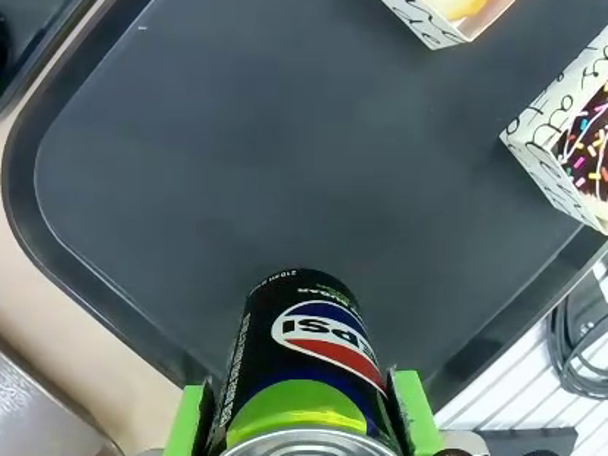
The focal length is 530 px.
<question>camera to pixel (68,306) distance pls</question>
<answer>26.7 cm</answer>
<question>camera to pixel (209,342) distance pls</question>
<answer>27.4 cm</answer>
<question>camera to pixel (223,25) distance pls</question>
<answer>23.3 cm</answer>
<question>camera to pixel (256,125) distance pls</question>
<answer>24.6 cm</answer>
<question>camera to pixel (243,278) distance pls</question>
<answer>26.5 cm</answer>
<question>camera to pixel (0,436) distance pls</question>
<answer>28.8 cm</answer>
